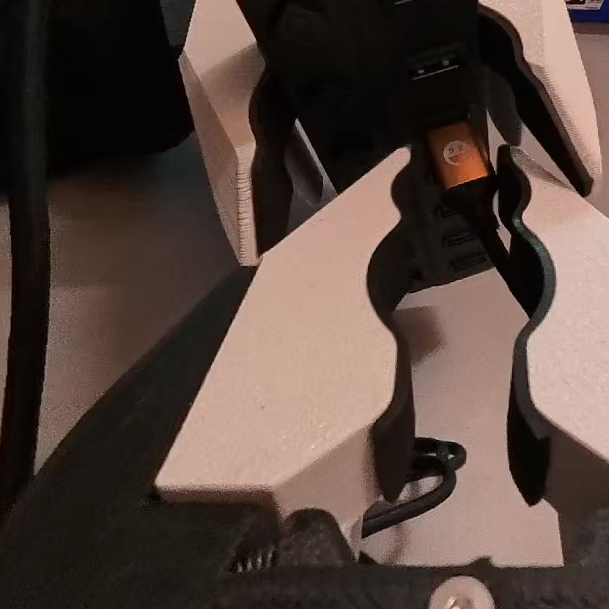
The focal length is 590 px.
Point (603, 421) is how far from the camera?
6.6 centimeters from the camera.
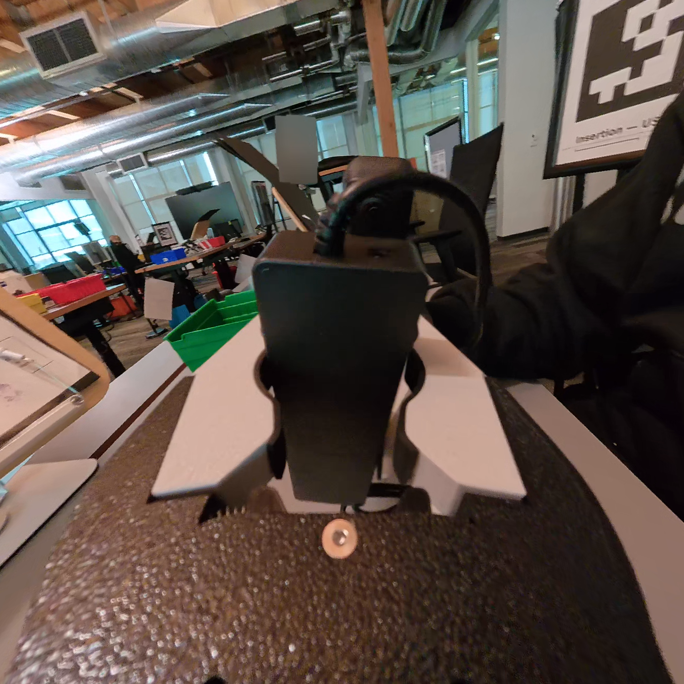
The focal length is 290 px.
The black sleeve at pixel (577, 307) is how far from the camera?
33.1 centimeters from the camera.
